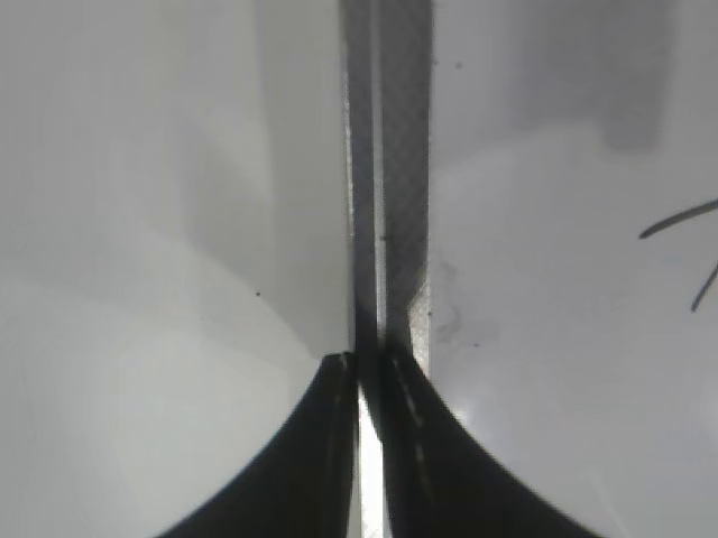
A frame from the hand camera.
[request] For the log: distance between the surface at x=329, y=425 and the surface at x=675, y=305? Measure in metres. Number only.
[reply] 0.095
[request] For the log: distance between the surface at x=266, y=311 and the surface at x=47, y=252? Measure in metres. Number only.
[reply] 0.054
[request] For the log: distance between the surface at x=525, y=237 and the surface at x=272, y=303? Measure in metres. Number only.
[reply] 0.064
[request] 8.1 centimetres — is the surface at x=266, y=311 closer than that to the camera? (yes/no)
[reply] No.
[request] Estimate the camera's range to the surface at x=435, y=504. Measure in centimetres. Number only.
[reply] 6.7
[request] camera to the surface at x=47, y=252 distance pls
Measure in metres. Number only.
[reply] 0.135
